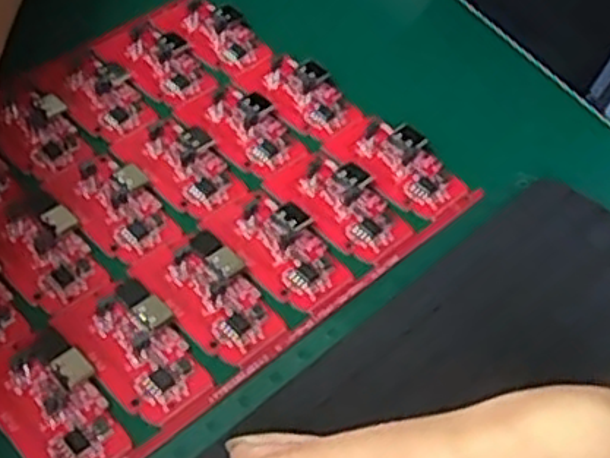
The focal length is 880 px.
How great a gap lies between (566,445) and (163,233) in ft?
0.397

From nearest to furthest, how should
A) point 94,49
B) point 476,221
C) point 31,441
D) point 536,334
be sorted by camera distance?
point 31,441 < point 536,334 < point 476,221 < point 94,49

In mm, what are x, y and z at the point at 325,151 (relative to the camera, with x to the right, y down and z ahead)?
(5, -21, 239)

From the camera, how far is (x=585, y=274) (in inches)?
8.41

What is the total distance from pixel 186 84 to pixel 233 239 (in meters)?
0.060

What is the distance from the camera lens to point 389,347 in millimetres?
195

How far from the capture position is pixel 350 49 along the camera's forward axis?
335mm

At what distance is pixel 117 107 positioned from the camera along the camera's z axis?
0.240 meters

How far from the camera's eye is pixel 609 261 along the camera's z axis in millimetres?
217

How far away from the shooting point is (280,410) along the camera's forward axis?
0.183 meters

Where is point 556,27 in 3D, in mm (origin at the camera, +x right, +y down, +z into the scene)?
(68, -56, 251)

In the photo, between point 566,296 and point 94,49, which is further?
point 94,49

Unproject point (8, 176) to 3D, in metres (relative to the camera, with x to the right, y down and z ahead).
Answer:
(-0.077, -0.014, 0.220)

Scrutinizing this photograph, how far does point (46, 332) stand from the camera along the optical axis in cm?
19.0

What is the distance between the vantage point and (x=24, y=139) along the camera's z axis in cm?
22.8

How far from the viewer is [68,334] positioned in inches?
7.52

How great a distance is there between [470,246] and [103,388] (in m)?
0.094

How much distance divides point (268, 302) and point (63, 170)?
66 mm

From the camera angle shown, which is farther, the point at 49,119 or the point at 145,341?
the point at 49,119

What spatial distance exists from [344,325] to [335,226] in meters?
0.030

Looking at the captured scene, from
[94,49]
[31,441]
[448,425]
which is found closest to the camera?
[448,425]

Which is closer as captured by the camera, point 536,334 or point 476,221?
point 536,334

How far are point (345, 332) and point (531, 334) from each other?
1.55 inches
